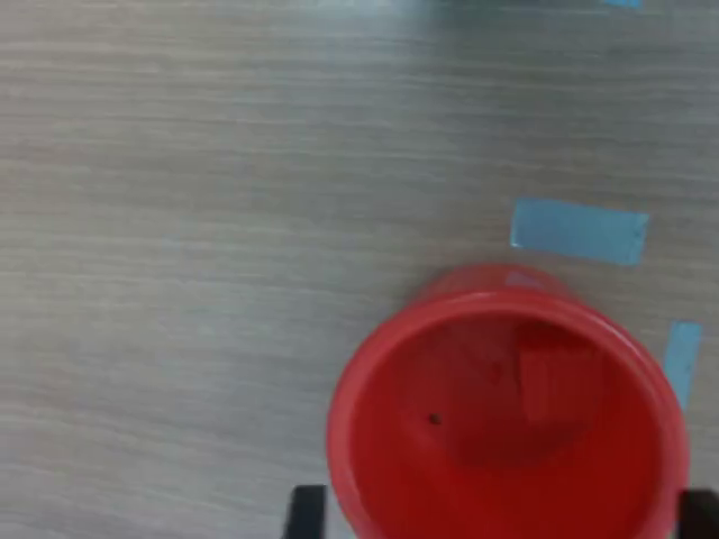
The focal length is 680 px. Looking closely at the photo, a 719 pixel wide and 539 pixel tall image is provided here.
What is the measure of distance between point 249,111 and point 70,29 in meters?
0.073

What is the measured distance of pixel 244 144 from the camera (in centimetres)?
25.3

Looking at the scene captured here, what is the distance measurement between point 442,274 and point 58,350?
0.162 m

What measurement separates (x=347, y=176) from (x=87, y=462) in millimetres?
169

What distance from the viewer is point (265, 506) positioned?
0.287 metres

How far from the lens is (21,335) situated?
288mm

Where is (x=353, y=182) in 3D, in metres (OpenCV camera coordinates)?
(-0.002, -0.032, 0.249)

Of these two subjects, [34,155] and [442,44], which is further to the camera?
[34,155]

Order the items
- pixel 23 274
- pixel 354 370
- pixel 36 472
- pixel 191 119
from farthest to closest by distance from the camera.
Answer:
1. pixel 36 472
2. pixel 23 274
3. pixel 191 119
4. pixel 354 370

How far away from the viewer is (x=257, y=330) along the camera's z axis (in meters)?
0.269

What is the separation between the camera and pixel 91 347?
28.4 cm

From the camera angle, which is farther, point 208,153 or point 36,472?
point 36,472

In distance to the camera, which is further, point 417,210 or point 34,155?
point 34,155

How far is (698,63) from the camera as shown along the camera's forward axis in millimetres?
221

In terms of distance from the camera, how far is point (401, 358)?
0.255 m

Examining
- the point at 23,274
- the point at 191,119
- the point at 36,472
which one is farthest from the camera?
the point at 36,472

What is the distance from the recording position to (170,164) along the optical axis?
0.259m

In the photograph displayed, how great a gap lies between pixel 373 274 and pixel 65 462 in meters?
0.161

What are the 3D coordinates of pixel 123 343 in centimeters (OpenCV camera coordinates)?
(-9.6, 2.9, 28.1)

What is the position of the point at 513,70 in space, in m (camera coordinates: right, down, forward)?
(0.052, -0.067, 0.231)

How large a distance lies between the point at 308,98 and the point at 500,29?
0.069 m

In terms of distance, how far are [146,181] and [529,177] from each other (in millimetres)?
142

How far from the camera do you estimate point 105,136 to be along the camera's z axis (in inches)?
10.28
